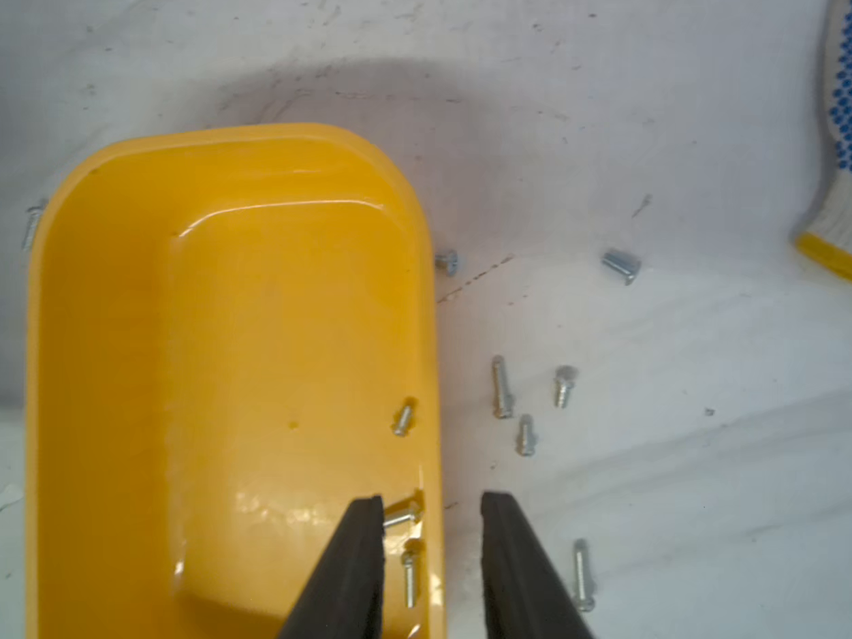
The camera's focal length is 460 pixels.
> How far forward along the tool axis does the storage box located at (242, 321) sit relative to the gripper's fingertips?
roughly 0.139 meters
> Could you work out how far sideways the hand must move to line up with the screws located at (403, 419)?
left: 0.013 meters
> How far apart sideways are the gripper tips and the storage box located at (242, 321), and in what direction?
left: 0.099 meters
